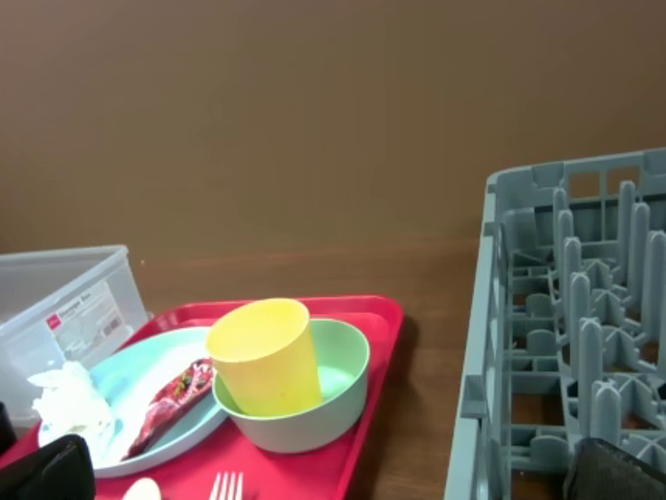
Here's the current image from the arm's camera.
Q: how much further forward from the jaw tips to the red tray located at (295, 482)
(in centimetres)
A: 17.3cm
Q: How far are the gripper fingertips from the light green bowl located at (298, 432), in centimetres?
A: 24.2cm
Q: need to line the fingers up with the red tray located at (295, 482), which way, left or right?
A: left
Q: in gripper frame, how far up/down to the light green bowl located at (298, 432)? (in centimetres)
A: down by 15.6cm
